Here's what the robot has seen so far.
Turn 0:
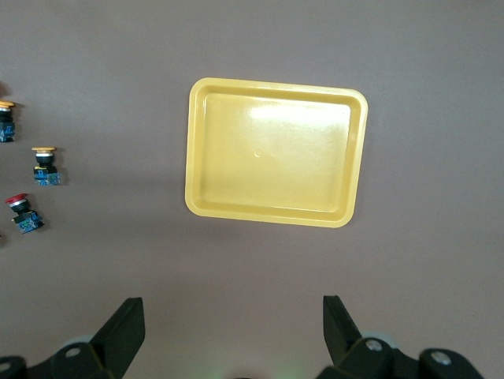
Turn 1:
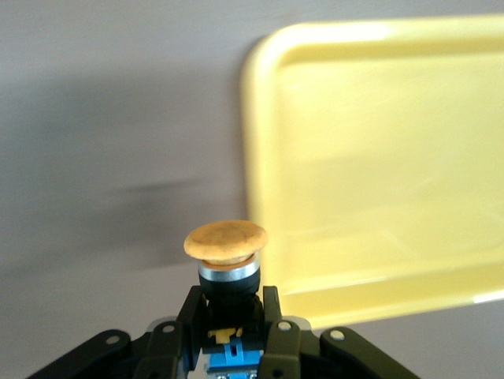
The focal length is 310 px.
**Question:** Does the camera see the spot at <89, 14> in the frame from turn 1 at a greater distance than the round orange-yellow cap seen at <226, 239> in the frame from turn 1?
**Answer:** Yes

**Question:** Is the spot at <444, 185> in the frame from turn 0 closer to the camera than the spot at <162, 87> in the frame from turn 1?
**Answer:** No

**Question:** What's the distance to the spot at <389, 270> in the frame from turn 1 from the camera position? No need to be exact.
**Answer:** About 0.32 m

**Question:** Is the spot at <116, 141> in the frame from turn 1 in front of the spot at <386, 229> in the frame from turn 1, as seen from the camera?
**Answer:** Yes

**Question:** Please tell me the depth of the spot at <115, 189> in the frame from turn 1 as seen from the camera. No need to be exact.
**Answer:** About 0.25 m

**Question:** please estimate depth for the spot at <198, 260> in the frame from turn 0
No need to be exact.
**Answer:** About 0.65 m

